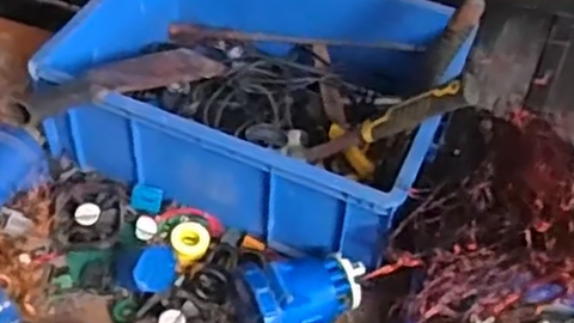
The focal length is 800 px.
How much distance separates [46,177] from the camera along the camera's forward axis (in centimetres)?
100.5

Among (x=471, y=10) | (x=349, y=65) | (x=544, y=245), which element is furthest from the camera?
(x=349, y=65)

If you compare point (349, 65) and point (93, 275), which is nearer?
point (93, 275)

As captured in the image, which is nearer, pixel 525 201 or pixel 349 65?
pixel 525 201

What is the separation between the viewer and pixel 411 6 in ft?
3.856

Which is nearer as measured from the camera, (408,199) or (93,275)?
(408,199)

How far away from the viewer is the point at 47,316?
3.144 ft

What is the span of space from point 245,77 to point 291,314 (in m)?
0.390

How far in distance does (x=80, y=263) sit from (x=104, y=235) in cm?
4.5

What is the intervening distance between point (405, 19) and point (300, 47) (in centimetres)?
16.7

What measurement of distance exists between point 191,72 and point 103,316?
13.64 inches

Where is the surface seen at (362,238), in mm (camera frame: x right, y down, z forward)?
(87, 88, 929)

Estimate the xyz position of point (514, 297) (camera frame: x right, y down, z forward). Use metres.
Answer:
(0.253, 0.150, 0.903)

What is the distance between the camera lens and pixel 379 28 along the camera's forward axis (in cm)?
120.6

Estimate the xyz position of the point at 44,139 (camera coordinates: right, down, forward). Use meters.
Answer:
(-0.325, -0.030, 1.065)

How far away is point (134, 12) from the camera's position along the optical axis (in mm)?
1128

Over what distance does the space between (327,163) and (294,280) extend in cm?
20.9

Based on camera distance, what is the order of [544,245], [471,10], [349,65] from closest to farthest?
1. [544,245]
2. [471,10]
3. [349,65]

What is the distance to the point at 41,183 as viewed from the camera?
100.0cm

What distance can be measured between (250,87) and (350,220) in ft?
0.983

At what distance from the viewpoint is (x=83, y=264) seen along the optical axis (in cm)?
98.0

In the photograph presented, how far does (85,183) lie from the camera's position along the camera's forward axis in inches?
40.93

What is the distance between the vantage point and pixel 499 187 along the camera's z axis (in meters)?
0.855
